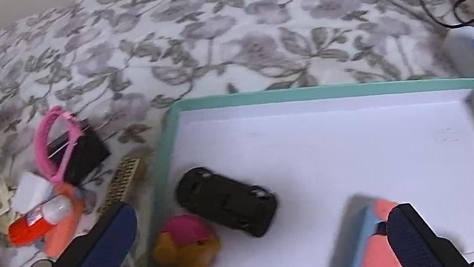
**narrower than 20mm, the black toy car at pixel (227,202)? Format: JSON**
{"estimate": false}

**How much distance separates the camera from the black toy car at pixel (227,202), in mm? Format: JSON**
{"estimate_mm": 200}

